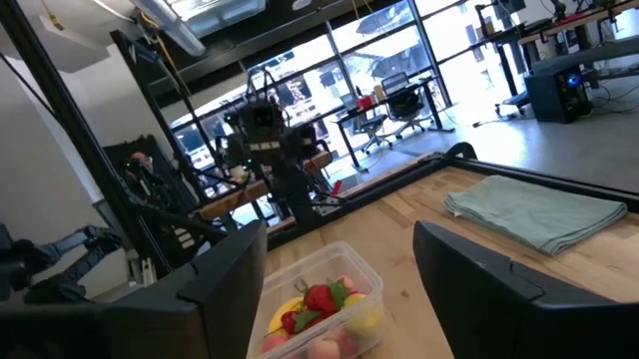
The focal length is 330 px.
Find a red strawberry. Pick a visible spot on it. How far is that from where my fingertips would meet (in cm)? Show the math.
Where the fingertips would meet: at (350, 235), depth: about 10.9 cm
Red strawberry: at (318, 298), depth: about 39.1 cm
Forward = object depth - fingertip depth = 39.1 - 10.9 = 28.2 cm
Right of the fingertips: about -1.2 cm
Down from the fingertips: about 12.4 cm
Straight-line distance = sqrt(forward^2 + right^2 + down^2) = sqrt(28.2^2 + (-1.2)^2 + 12.4^2) = 30.8 cm
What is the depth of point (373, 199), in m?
0.817
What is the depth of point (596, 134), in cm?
248.6
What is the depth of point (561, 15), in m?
2.706
